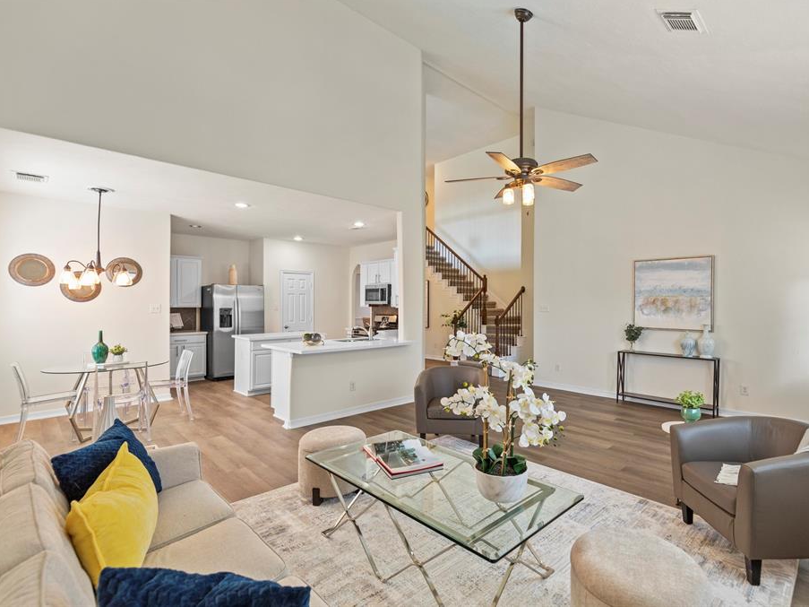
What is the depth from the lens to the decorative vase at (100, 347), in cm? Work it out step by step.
Edges: (103, 331), (95, 363)
Real size parallel to the image plane ≈ 37.3 cm
Size in the image = sqrt((103 - 95)^2 + (363 - 331)^2) = 33 px
Focal length ≈ 420 px
Distance from the camera = focal length * real size / size in the image = 420 * 37.3 / 33 = 474.7 cm
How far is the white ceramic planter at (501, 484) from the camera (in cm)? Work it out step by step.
Edges: (476, 484), (527, 486)
Real size parallel to the image plane ≈ 24.8 cm
Size in the image = sqrt((527 - 476)^2 + (486 - 484)^2) = 51 px
Distance from the camera = focal length * real size / size in the image = 420 * 24.8 / 51 = 204.2 cm
